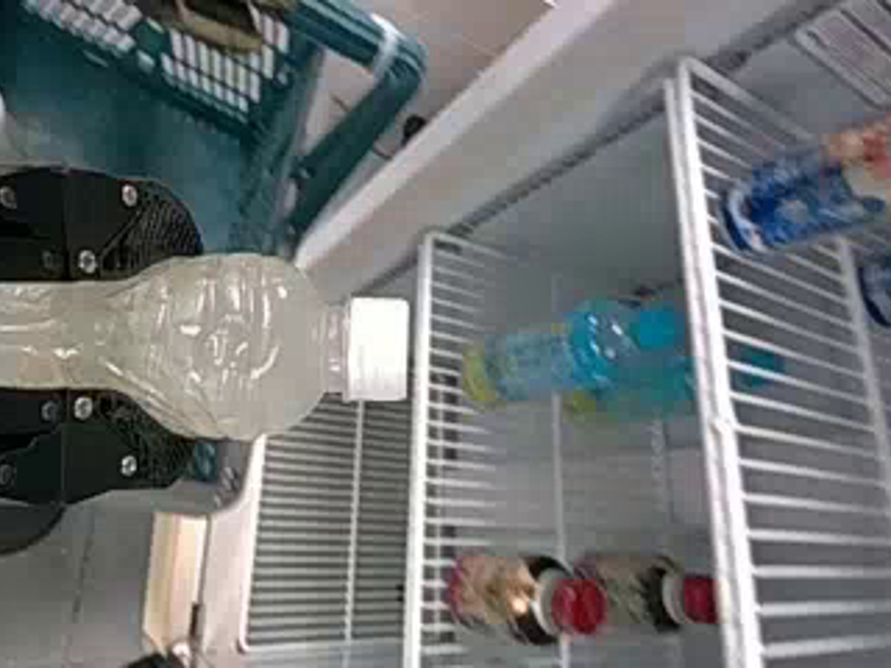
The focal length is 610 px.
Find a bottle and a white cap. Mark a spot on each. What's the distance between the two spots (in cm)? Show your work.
Bottle: pixel (213, 338), depth ≈ 14.7 cm
White cap: pixel (377, 315), depth ≈ 16.3 cm
Offset across the image ≈ 4.0 cm
Depth offset = 16.3 − 14.7 = 1.6 cm
Distance = √(offset across the image² + depth offset²) = √(4.0² + 1.6²) = 4.3 cm
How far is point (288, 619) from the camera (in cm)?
89.8
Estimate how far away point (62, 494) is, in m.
0.133
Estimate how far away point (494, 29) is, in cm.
130.6
